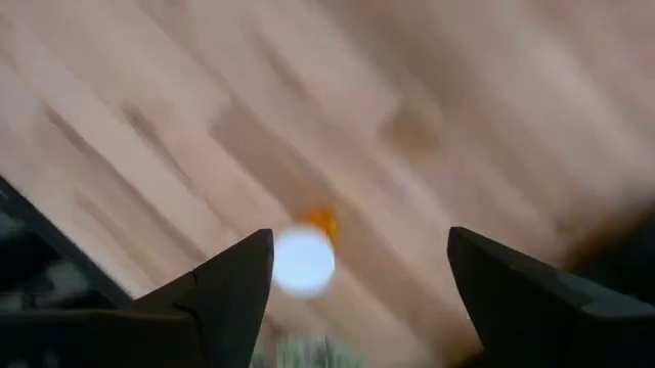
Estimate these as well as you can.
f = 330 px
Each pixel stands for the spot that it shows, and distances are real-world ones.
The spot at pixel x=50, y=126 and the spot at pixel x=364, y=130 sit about 28.2 cm from each other.
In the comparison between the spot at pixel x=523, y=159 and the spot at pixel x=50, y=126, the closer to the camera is the spot at pixel x=523, y=159.
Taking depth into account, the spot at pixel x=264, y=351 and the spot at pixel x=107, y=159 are 23.3 cm apart.
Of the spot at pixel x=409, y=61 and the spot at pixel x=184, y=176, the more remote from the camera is the spot at pixel x=184, y=176.
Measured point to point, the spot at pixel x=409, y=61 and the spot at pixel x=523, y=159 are 11.4 cm apart.
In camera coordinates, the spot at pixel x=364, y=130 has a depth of 26.1 cm.
